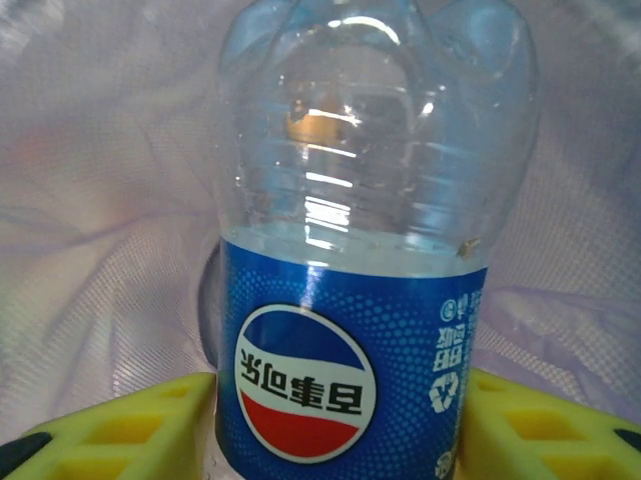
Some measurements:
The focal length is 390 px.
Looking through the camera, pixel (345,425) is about 6.2 cm away.
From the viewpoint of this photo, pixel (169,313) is 30.2 cm away.
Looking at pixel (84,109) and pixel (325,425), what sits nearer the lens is pixel (325,425).
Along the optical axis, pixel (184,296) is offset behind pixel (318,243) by 26.4 cm.
